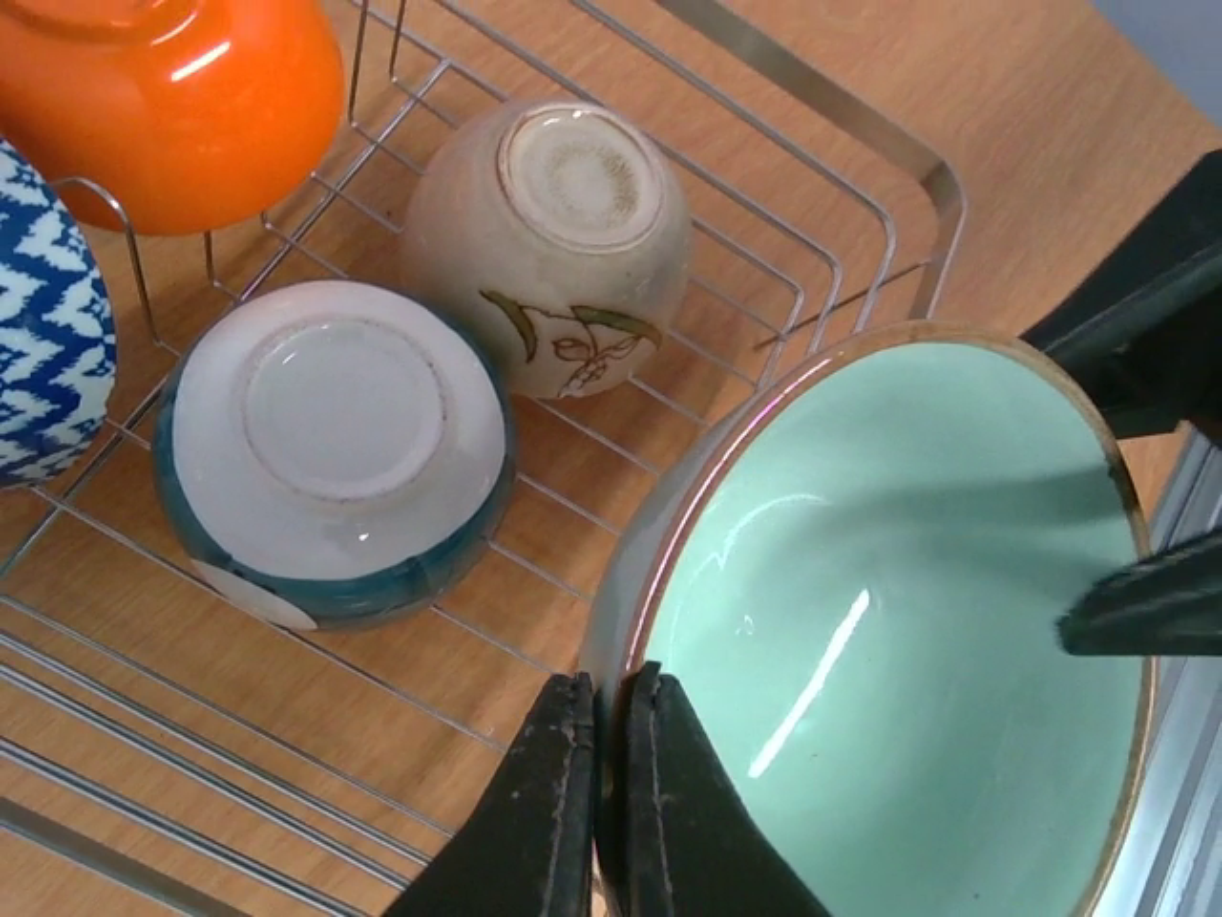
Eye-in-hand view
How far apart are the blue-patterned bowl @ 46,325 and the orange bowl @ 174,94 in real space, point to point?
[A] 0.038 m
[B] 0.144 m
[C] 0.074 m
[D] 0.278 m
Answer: C
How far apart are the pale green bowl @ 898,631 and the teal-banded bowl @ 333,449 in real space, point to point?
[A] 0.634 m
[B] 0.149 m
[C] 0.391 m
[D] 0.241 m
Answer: B
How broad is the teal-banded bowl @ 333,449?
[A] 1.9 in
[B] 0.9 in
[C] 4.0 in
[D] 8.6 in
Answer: C
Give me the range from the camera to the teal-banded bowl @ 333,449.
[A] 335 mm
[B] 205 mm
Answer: B
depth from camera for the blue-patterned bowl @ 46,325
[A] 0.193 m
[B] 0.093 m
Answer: A
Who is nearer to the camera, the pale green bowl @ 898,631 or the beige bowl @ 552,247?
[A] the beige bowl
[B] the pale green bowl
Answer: B
